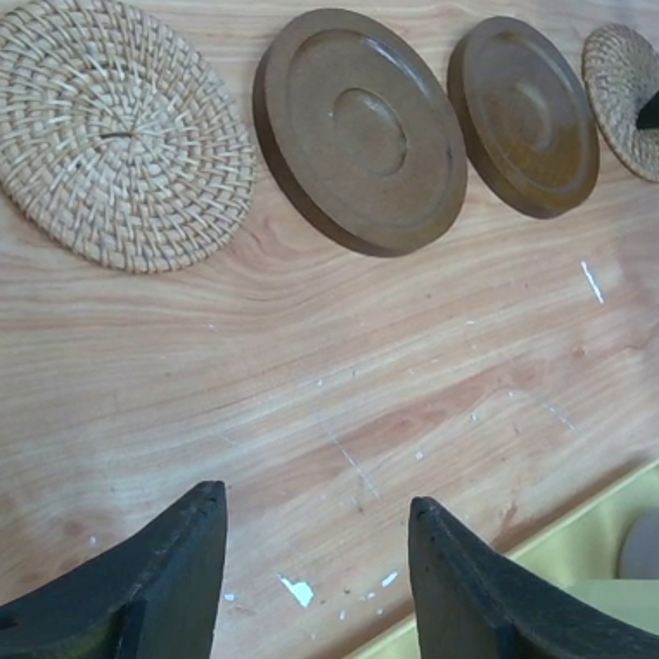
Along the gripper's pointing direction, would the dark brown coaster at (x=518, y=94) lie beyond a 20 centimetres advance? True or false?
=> True
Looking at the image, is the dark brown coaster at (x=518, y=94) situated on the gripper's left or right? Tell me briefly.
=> I'm going with right.
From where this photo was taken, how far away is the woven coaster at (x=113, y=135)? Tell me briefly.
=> Somewhere near 23.1 centimetres.
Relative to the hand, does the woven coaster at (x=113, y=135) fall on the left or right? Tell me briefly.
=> Left.
